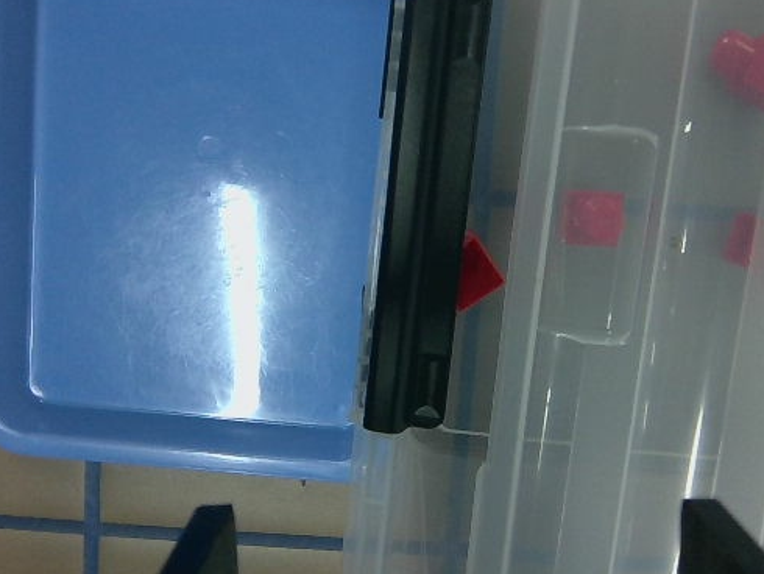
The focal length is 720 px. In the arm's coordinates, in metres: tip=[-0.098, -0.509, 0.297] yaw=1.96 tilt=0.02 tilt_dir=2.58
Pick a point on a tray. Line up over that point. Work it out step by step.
Tray: at (175, 192)
Where the gripper would land: (425, 372)
Gap right in the image ≈ -0.145 m
Gap up in the image ≈ 0.071 m
Image right, in the arm's axes = (cos(yaw), sin(yaw)) = (cos(1.96), sin(1.96)) = (-0.379, 0.925)
Image up, in the arm's axes = (-sin(yaw), cos(yaw)) = (-0.925, -0.379)
Move = gap right × image right + gap up × image up = -0.145 × (-0.379, 0.925) + 0.071 × (-0.925, -0.379) = (-0.011, -0.161) m
Target = tip + move = (-0.098, -0.509) + (-0.011, -0.161) = (-0.109, -0.670) m
Length of the move = √((-0.011)² + (-0.161)²) = 0.161 m
Lined up to begin with (within 0.02 m)? 0.161 ≥ 0.02, so no
